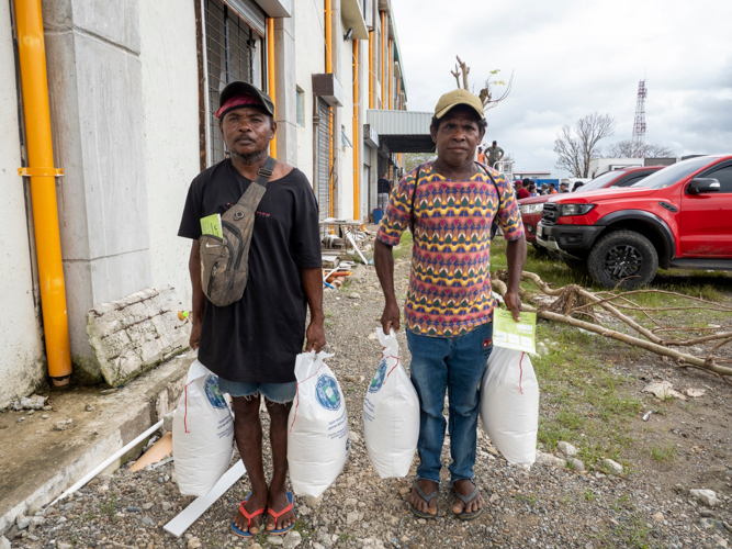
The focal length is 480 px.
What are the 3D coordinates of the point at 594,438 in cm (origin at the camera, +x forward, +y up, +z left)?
(297, -101, -141)

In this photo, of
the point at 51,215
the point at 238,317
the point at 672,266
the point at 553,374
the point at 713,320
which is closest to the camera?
the point at 238,317

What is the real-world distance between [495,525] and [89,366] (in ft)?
8.22

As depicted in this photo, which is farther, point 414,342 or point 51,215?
point 51,215

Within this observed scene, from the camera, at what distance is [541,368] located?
4039 mm

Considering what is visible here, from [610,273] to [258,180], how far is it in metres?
6.11

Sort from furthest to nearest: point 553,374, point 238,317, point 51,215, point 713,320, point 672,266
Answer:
1. point 672,266
2. point 713,320
3. point 553,374
4. point 51,215
5. point 238,317

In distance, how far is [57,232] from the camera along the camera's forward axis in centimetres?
286

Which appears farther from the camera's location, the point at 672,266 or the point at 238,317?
the point at 672,266

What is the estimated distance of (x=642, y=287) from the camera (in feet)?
21.7

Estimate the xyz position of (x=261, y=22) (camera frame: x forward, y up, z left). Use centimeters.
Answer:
(633, 330, 137)

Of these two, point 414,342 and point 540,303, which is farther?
point 540,303

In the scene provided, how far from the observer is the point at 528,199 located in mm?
10641

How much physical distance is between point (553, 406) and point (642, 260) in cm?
411

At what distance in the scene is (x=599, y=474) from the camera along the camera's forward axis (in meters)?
2.60

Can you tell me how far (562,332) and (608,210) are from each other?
8.09ft

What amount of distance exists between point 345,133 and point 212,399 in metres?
11.4

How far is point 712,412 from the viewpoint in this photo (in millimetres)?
3373

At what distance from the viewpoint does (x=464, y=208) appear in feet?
6.59

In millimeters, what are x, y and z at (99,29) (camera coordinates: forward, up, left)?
(2918, 1481, 1610)

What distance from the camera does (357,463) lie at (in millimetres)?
2693

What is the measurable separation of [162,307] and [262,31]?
4.48m

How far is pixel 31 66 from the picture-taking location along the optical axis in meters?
2.64
